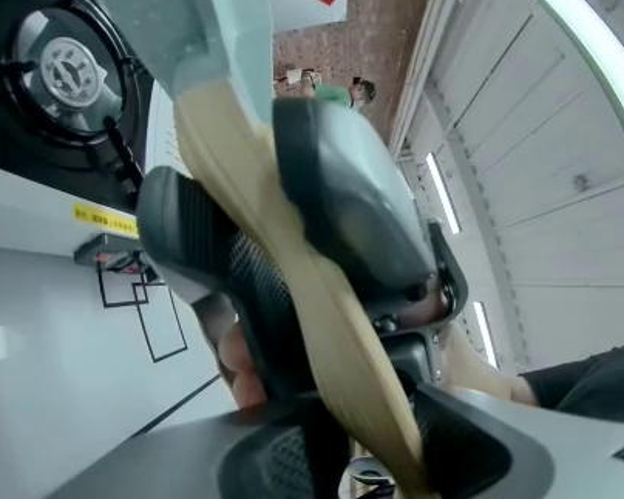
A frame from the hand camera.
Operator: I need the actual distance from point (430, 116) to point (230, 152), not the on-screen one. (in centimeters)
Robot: 353.5
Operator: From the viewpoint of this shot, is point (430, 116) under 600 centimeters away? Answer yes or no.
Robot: yes
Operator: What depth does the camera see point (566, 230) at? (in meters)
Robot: 1.103
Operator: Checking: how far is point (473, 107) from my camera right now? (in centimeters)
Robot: 187.1
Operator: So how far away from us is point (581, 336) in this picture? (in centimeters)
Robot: 100.5
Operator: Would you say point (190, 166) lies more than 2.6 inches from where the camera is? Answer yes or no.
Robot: yes
